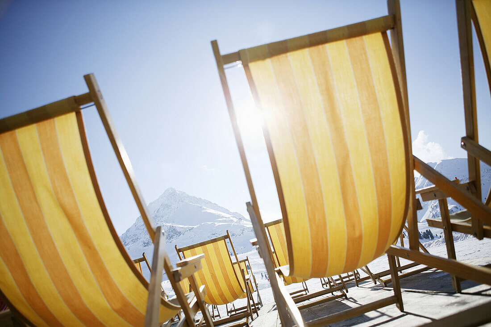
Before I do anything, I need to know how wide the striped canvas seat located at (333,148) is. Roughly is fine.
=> 0.5 m
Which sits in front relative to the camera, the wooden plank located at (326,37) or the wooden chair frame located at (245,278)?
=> the wooden plank
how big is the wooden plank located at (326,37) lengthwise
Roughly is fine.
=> 0.6 m
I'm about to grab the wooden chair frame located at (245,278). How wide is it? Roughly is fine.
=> 0.6 m
